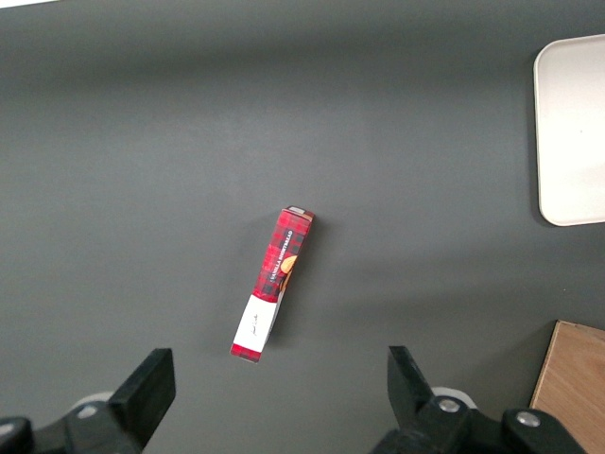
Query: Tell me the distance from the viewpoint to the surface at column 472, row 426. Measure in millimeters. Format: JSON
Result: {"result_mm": 97}
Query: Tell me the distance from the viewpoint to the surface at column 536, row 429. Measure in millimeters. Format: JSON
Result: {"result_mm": 89}
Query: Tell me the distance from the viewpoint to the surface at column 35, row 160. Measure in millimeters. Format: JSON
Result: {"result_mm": 558}
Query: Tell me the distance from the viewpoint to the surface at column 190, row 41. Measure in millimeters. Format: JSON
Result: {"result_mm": 530}
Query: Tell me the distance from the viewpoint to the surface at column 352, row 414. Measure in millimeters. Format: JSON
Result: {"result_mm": 590}
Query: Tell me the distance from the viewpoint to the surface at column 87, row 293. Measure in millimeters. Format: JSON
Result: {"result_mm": 578}
